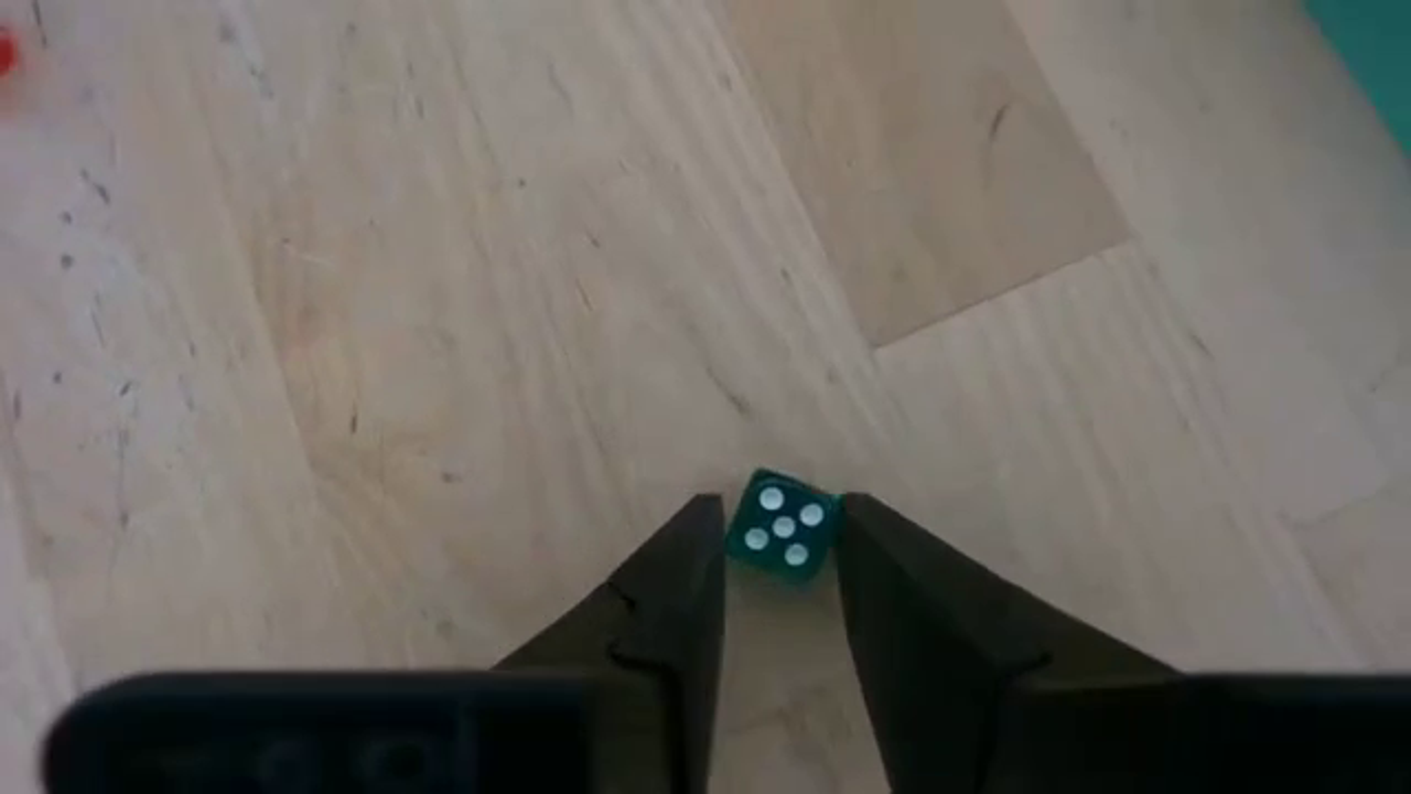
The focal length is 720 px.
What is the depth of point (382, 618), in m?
0.111
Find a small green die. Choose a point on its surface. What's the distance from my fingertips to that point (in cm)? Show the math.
Where the fingertips would meet: at (778, 521), depth ≈ 10.9 cm
Small green die: at (785, 517), depth ≈ 10.6 cm
Ahead = object depth - fingertip depth = 10.6 - 10.9 = -0.3 cm
Right of the fingertips ≈ 0.1 cm
Down from the fingertips ≈ -0.1 cm
Straight-line distance = √(ahead² + right² + down²) = √((-0.3)² + 0.1² + (-0.1)²) = 0.3 cm
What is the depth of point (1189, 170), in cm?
11.6
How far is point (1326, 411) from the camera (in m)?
0.108
